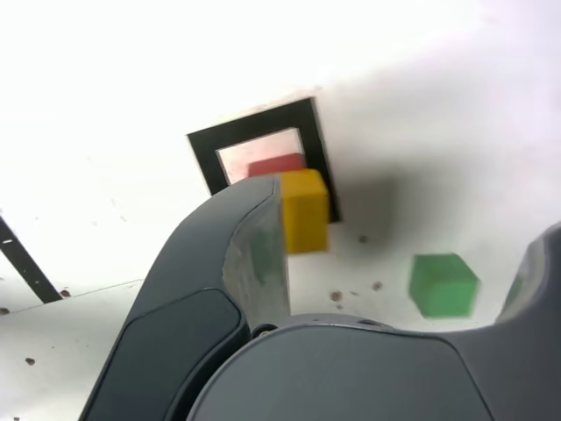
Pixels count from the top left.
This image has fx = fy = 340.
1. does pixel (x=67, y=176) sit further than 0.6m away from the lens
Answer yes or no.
No
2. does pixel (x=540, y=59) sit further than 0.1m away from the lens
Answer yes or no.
Yes
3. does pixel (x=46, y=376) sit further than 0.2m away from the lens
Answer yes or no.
Yes
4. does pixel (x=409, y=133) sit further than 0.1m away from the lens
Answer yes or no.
Yes
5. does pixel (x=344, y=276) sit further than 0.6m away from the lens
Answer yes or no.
No
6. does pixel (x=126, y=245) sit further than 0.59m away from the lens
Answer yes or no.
No
